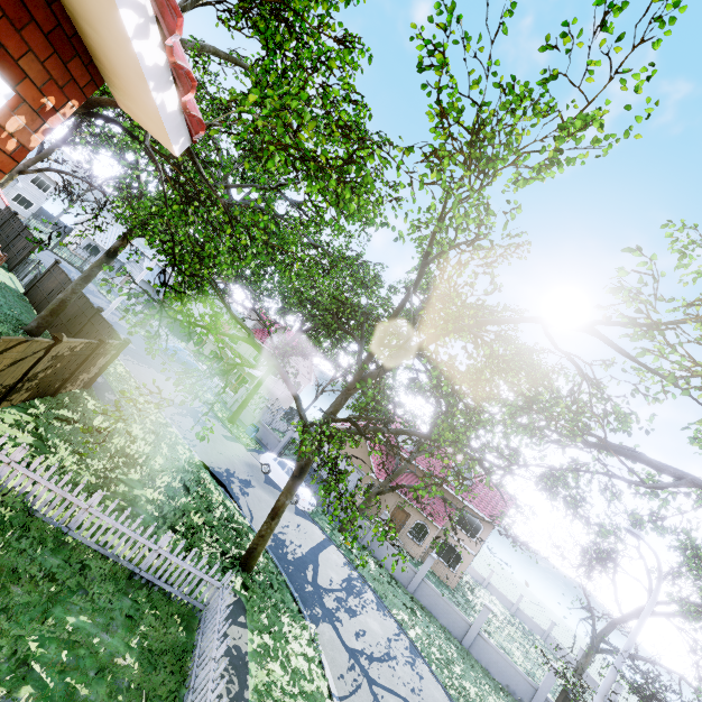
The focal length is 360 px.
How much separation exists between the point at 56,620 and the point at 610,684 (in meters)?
15.4

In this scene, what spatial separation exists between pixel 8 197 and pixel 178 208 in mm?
52089

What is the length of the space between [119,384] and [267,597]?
42.9 feet

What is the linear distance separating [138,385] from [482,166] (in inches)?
810

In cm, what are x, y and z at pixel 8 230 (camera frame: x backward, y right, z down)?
(-2457, -2355, -826)

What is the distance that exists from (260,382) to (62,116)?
2606 cm

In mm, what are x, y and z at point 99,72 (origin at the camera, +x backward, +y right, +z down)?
(-2834, -1992, -2199)

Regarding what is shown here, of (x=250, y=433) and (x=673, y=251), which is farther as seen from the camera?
(x=250, y=433)

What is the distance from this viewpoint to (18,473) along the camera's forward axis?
7.71m

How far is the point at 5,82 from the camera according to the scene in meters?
2.31

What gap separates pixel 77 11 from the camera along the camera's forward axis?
2204 mm

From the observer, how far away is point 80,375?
43.0 ft

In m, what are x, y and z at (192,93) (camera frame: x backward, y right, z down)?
(-2.75, -1.22, -1.97)

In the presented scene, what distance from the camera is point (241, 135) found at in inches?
175

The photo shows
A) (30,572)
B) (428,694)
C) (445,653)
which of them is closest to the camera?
(30,572)

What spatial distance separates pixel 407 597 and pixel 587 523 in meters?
12.9

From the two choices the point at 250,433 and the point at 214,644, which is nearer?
the point at 214,644

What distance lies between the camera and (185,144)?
333 centimetres

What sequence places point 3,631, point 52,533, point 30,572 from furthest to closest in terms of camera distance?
point 52,533, point 30,572, point 3,631

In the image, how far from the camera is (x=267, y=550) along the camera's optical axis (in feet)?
45.0

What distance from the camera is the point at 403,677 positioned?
12.4 metres

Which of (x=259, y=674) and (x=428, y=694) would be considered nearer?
(x=259, y=674)

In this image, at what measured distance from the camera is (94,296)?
34631mm
